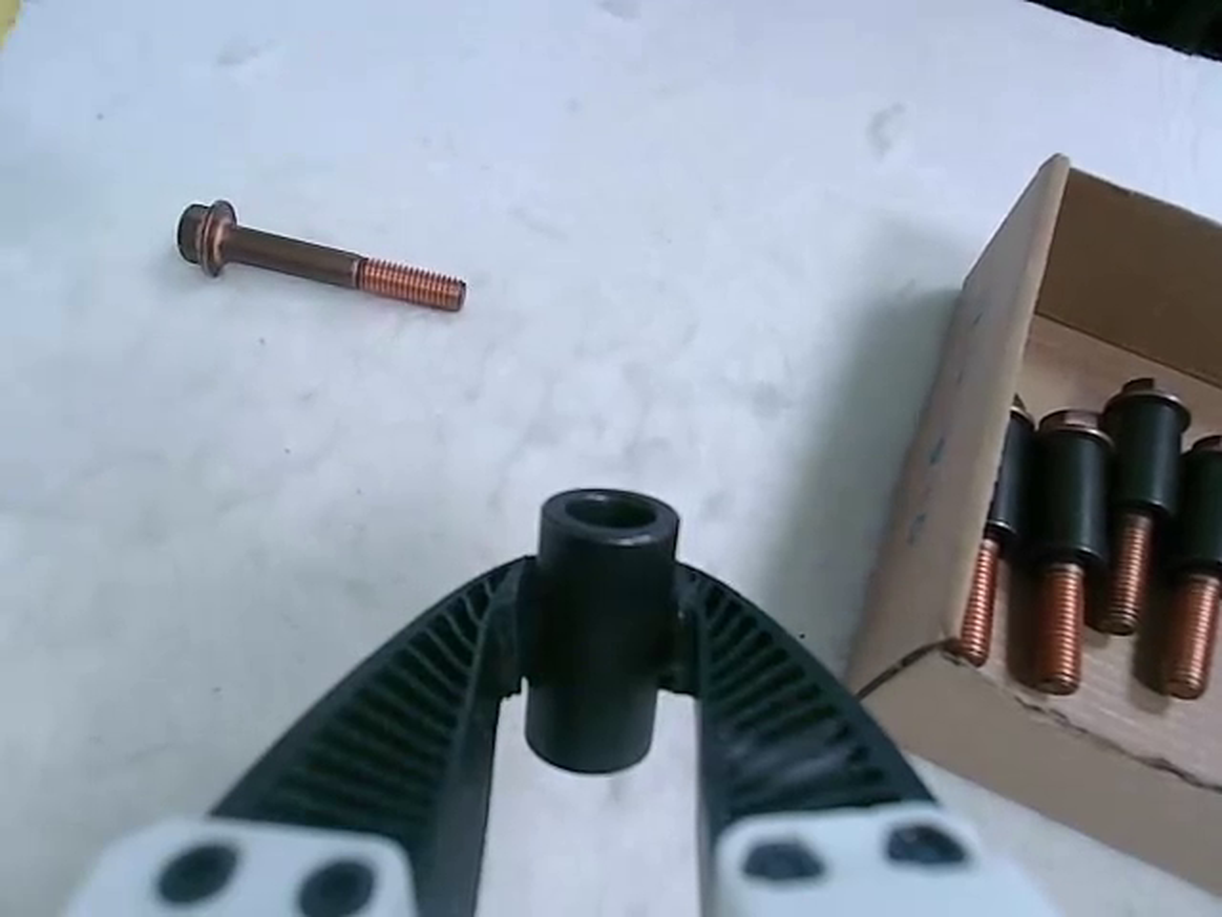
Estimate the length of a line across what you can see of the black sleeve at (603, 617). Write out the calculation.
Actual span ≈ 4.3 cm
Opposite edges: (594, 771), (611, 489)
Apparent span = √((611 - 594)² + (771 - 489)²) = 283 px
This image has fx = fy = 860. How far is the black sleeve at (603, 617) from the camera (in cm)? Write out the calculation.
Distance = focal length × actual span / apparent span = 860 × 4.3 / 283 = 13.1 cm
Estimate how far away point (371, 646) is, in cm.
18.6
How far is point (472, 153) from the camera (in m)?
0.277
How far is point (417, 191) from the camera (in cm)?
26.5
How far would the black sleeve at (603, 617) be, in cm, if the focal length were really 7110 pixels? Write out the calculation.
Distance = focal length × actual span / apparent span = 7110 × 4.3 / 283 = 108.0 cm
